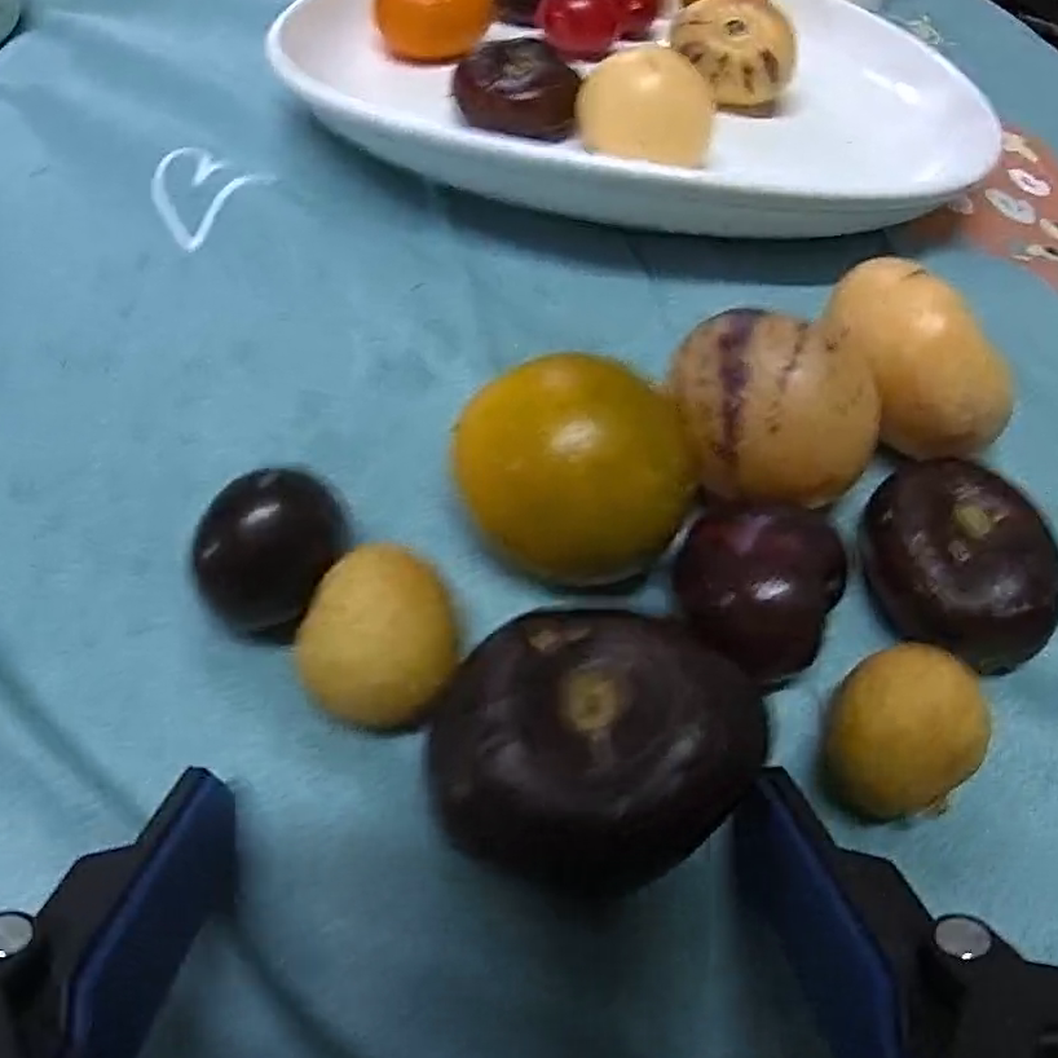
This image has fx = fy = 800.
Drag the white oval plate at <881, 132> horizontally toward the nearest side edge of the frame. Which of its sides is at the back, left or right? left
If the white oval plate at <881, 132> were pushed sideways toward the image's middle, would it go right or left? left
